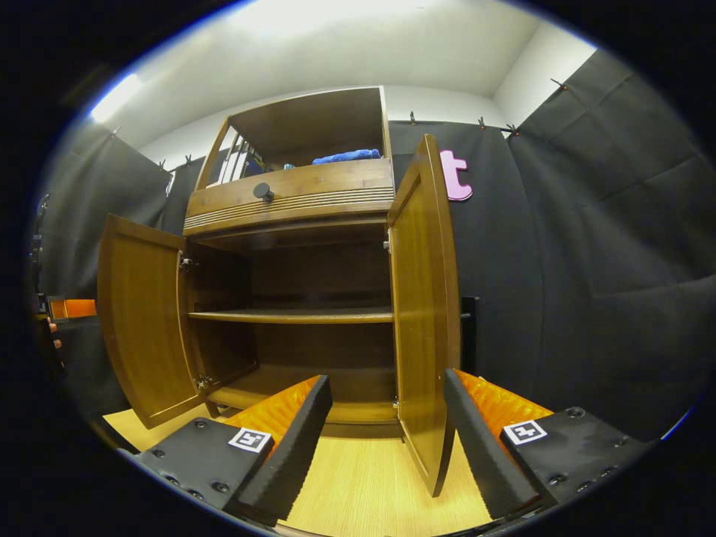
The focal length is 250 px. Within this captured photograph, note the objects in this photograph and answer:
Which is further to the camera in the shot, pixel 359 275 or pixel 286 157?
pixel 286 157

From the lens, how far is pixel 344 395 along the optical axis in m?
0.579

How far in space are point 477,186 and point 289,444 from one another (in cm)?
113.2

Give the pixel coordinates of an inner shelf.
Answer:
[291, 315]

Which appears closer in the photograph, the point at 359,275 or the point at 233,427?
the point at 233,427

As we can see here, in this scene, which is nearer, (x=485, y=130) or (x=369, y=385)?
(x=369, y=385)

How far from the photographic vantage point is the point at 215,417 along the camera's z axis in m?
0.485

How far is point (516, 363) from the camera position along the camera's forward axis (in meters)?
0.781

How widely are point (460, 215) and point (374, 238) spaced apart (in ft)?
1.675

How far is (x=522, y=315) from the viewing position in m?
0.804

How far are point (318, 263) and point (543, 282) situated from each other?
918mm

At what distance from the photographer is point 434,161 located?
0.195m

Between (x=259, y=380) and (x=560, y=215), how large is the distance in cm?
132.0

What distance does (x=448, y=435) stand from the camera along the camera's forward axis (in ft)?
0.529

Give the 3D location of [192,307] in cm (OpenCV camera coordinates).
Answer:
(-43.4, 11.0, 50.3)

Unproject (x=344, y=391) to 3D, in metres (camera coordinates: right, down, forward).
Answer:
(-0.045, 0.401, 0.607)

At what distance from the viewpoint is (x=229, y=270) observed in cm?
68.9

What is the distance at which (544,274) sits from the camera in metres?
0.781
